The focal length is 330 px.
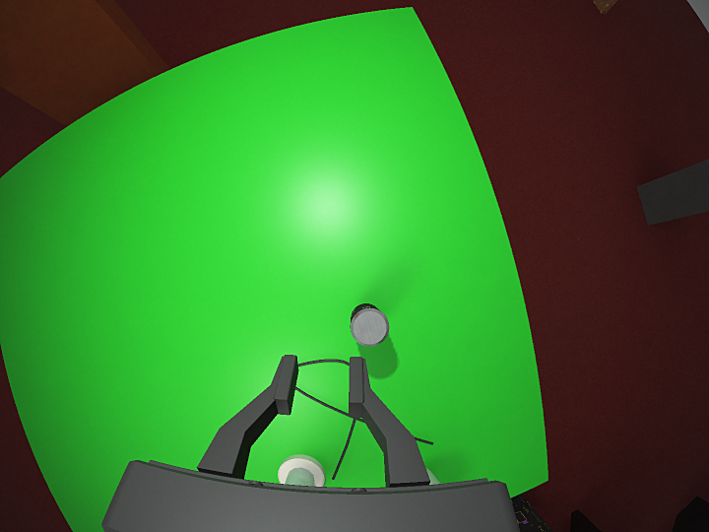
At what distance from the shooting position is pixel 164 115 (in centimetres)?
59.7

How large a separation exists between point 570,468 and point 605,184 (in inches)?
55.97

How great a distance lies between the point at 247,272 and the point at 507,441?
610mm

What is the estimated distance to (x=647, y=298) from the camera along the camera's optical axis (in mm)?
1248

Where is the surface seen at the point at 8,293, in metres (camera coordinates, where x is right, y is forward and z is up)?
(-0.977, 0.569, -0.076)

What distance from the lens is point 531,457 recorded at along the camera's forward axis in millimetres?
557

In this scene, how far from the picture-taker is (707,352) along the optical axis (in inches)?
48.37

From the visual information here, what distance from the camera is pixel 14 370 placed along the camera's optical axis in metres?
0.556

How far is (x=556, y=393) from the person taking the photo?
1220 millimetres

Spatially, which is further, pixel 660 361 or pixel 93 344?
pixel 660 361

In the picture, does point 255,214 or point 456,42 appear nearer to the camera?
point 255,214

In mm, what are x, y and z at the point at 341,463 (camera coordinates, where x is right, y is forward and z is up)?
(-25, 557, -376)

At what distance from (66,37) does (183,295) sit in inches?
41.44

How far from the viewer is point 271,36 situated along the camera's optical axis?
610mm

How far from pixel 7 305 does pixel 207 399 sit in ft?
2.348

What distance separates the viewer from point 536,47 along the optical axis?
1.327m

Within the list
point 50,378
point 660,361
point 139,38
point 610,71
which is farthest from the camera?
point 610,71

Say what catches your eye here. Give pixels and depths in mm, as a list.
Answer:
- can (368, 325): 441 mm
